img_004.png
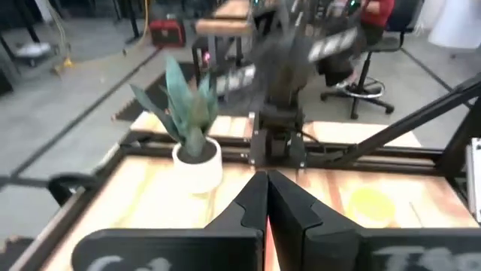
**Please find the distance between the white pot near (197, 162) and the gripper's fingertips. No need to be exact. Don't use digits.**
three hundred sixty-three millimetres

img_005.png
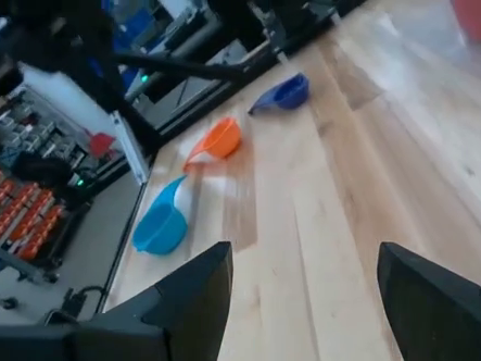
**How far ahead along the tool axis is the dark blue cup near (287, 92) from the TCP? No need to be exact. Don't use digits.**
four hundred seventeen millimetres

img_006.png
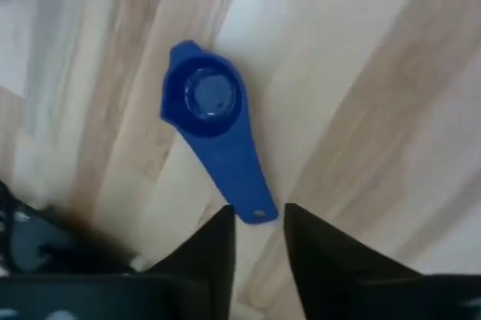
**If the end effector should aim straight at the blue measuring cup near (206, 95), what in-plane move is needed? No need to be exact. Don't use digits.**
twenty-seven millimetres to the left / thirty-three millimetres up

